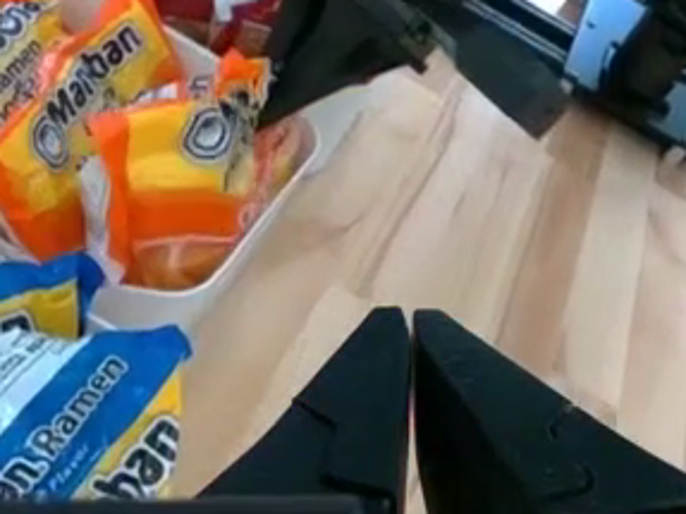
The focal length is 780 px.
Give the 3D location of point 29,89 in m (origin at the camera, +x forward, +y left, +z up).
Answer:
(0.296, 0.122, 0.065)

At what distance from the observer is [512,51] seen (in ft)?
0.873

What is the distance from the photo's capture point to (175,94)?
0.949 feet

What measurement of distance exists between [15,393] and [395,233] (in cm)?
28.9

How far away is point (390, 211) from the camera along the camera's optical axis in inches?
18.91

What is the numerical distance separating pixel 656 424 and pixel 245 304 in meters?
0.245

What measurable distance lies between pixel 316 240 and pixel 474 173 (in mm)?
151

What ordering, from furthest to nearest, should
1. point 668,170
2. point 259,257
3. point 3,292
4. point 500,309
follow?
point 668,170 → point 500,309 → point 259,257 → point 3,292

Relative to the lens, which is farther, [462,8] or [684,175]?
[684,175]

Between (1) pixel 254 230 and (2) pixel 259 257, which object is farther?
(2) pixel 259 257

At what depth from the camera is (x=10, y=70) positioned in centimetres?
31.7

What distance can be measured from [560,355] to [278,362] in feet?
0.575

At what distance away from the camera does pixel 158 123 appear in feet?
0.878

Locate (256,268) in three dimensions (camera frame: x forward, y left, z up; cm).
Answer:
(41.4, 4.6, -0.6)

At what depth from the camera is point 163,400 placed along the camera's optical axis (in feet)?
0.764

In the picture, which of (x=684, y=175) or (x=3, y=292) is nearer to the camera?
(x=3, y=292)

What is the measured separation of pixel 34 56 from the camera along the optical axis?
32.6cm

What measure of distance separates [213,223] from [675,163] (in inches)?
19.15

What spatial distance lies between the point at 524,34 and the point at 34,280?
1.745 ft

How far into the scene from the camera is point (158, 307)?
11.52 inches

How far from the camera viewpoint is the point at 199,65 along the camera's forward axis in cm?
37.9

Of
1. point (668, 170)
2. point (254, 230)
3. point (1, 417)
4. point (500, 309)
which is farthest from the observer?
point (668, 170)

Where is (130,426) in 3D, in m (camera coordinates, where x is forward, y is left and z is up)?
(0.226, 0.061, -0.049)
